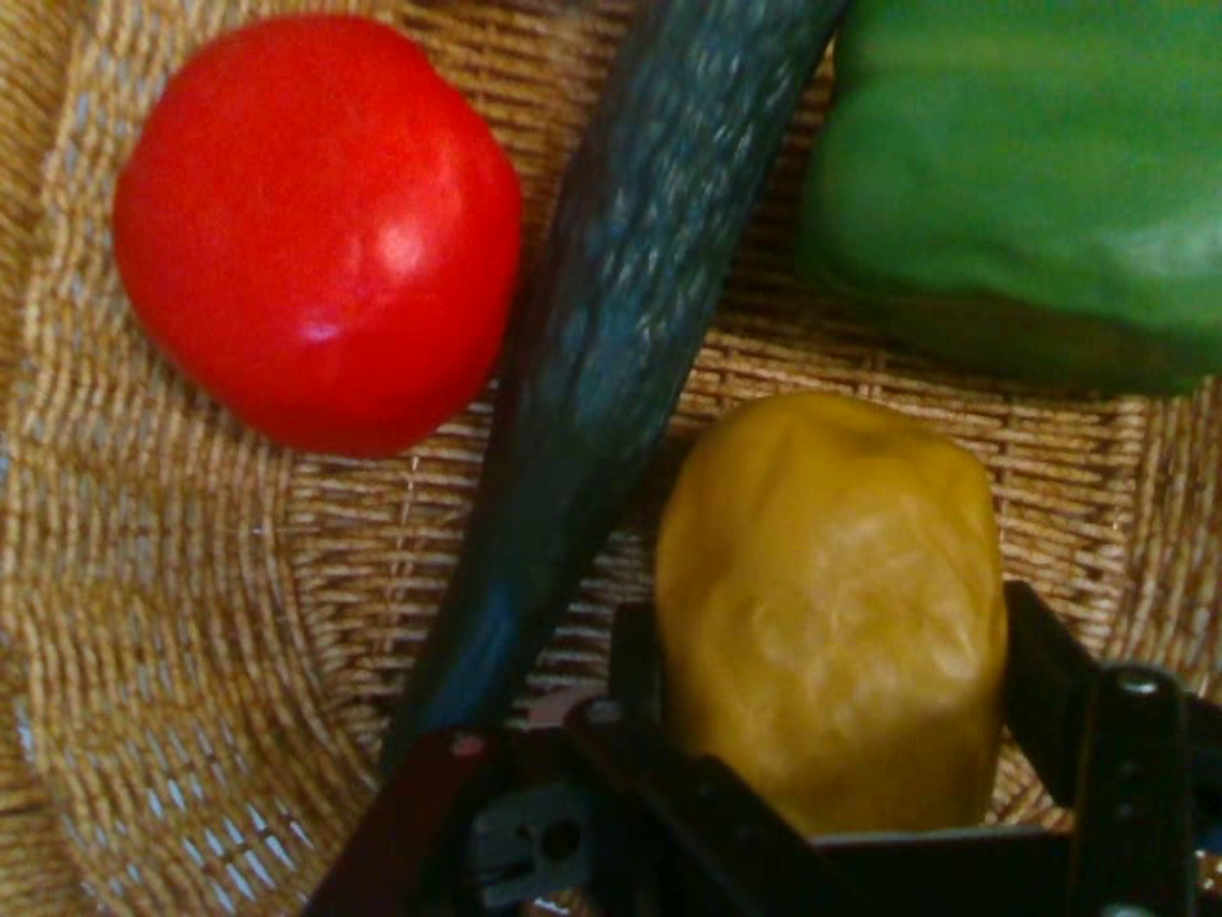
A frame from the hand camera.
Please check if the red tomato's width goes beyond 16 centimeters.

no

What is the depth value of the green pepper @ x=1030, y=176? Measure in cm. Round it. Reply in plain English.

The estimated depth of the green pepper @ x=1030, y=176 from the camera is 17 centimeters.

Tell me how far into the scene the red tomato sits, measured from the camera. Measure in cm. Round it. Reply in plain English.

Measured from the camera, the red tomato is 19 centimeters away.

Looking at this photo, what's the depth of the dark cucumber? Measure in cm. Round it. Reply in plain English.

The dark cucumber lies at roughly 19 centimeters from the camera.

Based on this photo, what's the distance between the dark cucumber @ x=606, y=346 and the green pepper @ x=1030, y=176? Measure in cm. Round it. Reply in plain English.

The estimated distance from the green pepper @ x=1030, y=176 to the dark cucumber is 7 centimeters.

